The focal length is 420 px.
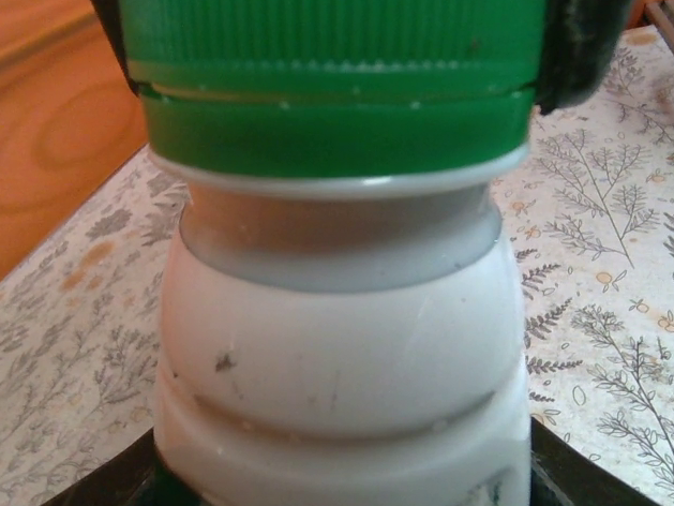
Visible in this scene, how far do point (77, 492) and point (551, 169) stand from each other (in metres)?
0.37

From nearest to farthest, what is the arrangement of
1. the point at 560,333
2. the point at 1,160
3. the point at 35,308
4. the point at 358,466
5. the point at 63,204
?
the point at 358,466, the point at 560,333, the point at 35,308, the point at 1,160, the point at 63,204

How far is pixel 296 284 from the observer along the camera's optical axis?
0.202ft

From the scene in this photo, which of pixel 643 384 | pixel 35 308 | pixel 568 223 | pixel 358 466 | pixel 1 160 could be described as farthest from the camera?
pixel 1 160

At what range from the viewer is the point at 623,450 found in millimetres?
187

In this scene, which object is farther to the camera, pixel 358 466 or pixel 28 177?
pixel 28 177

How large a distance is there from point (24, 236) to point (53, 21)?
1.023 ft

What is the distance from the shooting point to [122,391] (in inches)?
12.09

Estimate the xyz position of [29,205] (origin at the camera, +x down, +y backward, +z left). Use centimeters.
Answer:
(-6.5, -56.9, 42.1)

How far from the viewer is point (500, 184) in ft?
1.13

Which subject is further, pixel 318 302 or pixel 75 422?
pixel 75 422

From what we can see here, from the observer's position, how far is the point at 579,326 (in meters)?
0.24

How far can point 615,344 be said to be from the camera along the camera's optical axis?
222 millimetres

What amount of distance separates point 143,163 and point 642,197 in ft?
2.03

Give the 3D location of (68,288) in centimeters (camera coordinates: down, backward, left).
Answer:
(3.8, -43.4, 28.1)

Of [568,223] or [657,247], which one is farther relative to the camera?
[568,223]

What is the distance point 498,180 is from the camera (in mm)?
349

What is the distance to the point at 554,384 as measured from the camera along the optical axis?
0.713ft

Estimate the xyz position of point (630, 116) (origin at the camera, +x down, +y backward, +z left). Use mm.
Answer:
(-119, -358, -256)

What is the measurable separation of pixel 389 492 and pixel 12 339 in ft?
1.54

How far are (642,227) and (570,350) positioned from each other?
10.9 centimetres

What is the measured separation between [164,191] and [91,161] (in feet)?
0.70

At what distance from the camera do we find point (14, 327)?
41.4 cm
